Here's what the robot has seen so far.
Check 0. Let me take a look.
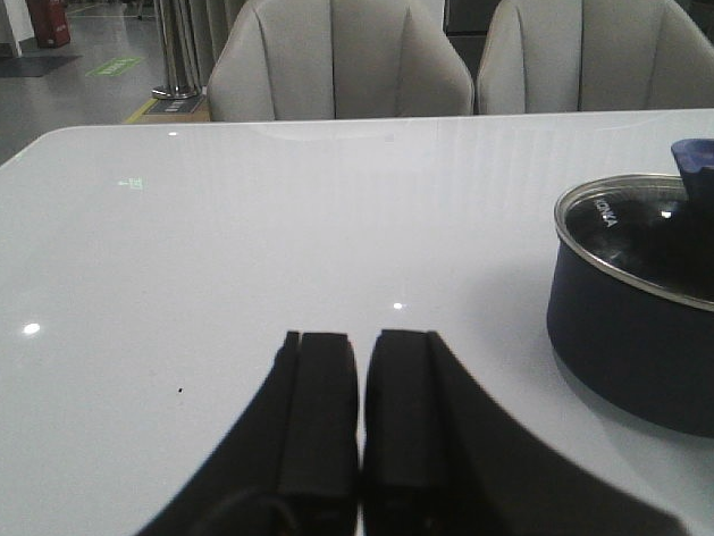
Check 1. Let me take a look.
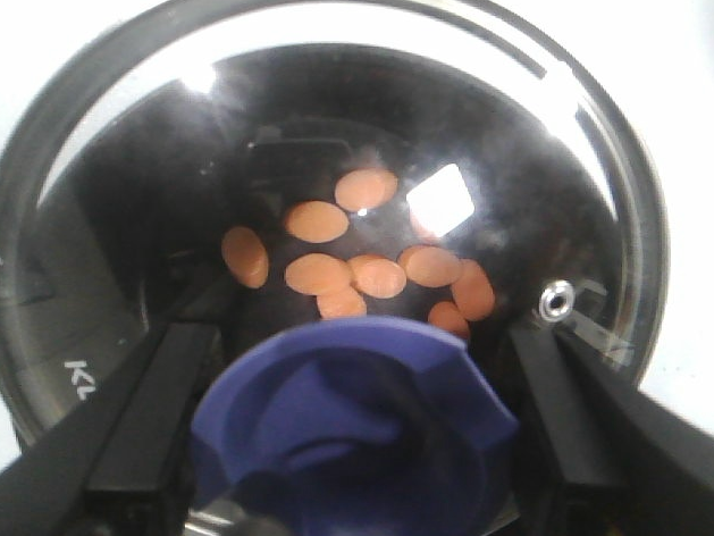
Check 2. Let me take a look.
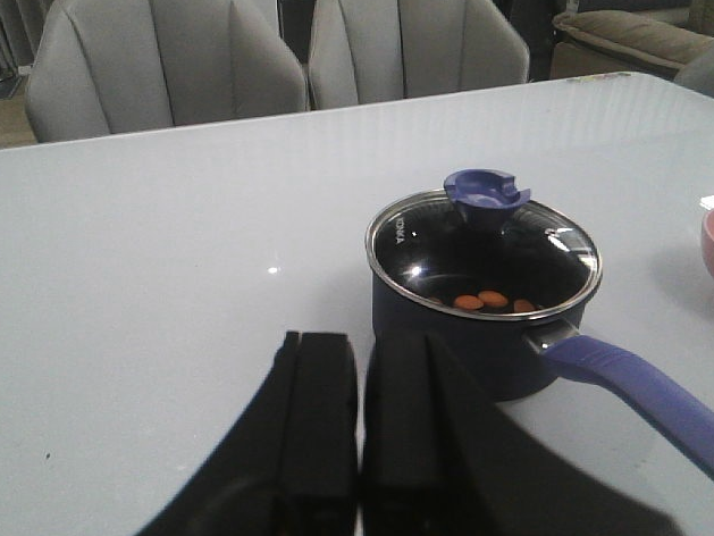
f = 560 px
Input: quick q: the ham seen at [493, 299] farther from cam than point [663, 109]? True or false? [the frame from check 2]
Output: false
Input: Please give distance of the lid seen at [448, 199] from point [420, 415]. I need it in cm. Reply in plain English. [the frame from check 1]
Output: The distance from the lid seen at [448, 199] to point [420, 415] is 13.7 cm.
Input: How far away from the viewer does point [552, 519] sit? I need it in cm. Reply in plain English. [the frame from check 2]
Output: Point [552, 519] sits 6.2 cm from the camera.
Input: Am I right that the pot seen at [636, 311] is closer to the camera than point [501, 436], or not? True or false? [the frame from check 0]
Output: false
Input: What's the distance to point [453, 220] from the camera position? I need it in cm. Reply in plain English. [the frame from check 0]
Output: From the lens, point [453, 220] is about 54.5 cm away.
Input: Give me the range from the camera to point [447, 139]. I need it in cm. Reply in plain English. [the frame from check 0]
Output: Point [447, 139] is at a depth of 74.9 cm.
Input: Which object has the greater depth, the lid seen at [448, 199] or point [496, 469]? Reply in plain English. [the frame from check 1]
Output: Comparing how far the lid seen at [448, 199] and point [496, 469] are from the camera, the farther is the lid seen at [448, 199].
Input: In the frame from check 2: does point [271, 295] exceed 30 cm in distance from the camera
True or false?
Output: true
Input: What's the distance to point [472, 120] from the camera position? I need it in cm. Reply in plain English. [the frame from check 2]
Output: In camera coordinates, point [472, 120] has a depth of 84.7 cm.
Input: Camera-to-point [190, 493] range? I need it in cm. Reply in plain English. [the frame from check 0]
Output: The scene depth at point [190, 493] is 7.0 cm.
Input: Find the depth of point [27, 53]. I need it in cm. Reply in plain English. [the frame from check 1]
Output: Relative to the camera, point [27, 53] sits at a depth of 20.0 cm.
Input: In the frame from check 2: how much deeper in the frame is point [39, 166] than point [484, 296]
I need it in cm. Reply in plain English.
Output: From the camera, point [39, 166] is more distant than point [484, 296] by 24.9 cm.
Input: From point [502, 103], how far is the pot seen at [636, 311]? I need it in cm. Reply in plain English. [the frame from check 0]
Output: The distance from point [502, 103] to the pot seen at [636, 311] is 78.5 cm.
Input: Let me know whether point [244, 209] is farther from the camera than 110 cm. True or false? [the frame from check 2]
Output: false
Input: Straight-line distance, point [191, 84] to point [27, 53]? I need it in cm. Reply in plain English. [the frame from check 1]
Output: Point [191, 84] and point [27, 53] are 6.3 cm apart.
